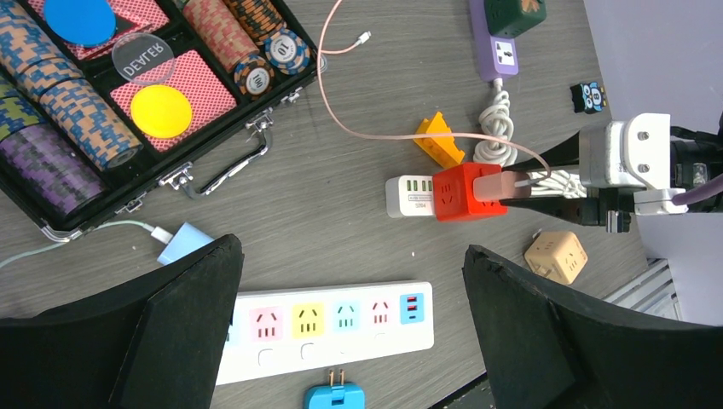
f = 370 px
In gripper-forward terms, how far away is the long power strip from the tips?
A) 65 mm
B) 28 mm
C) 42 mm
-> A
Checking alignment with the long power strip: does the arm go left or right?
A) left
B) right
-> A
